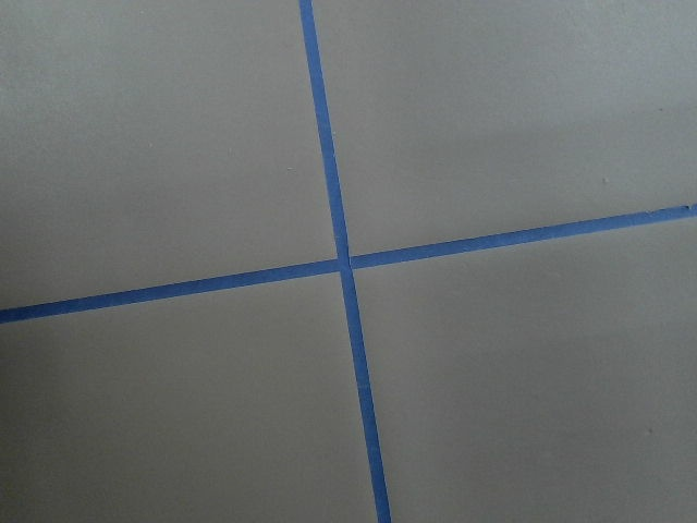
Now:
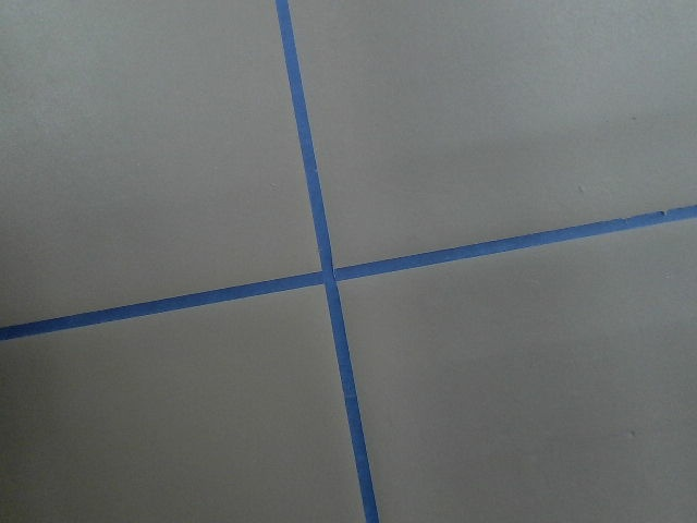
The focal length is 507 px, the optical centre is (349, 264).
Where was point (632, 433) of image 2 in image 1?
[650, 431]
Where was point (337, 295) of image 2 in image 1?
[352, 284]
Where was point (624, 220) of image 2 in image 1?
[648, 214]
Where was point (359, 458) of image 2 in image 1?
[372, 450]
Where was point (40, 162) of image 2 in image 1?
[50, 140]
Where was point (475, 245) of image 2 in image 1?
[495, 236]
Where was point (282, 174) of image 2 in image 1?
[299, 159]
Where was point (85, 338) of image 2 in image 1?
[93, 321]
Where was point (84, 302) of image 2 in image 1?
[93, 285]
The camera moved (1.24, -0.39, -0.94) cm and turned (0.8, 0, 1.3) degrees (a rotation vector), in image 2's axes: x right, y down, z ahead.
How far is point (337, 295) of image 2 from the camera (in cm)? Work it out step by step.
Match in image 1: (352, 284)
Lens distortion: small
Corrected for the turn = (352, 284) rotated by (-0.8, 0, -1.3) degrees = (353, 291)
Parallax in x = 353 - 337 = 16 px
Pixels from centre = 353 - 349 = 4 px
Depth = (focal length * move right - pixels from centre * move ahead) / parallax = (507 * 1.24 - 4 * (-0.94)) / 16 = (628.68 - (-3.76)) / 16 = 632.44 / 16 = 39.5 cm
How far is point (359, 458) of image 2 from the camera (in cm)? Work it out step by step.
Match in image 1: (372, 450)
Lens distortion: small
Corrected for the turn = (372, 450) rotated by (-0.8, 0, -1.3) degrees = (376, 457)
Parallax in x = 376 - 359 = 17 px
Pixels from centre = 376 - 349 = 27 px
Depth = (focal length * move right - pixels from centre * move ahead) / parallax = (507 * 1.24 - 27 * (-0.94)) / 17 = (628.68 - (-25.38)) / 17 = 654.06 / 17 = 38.5 cm
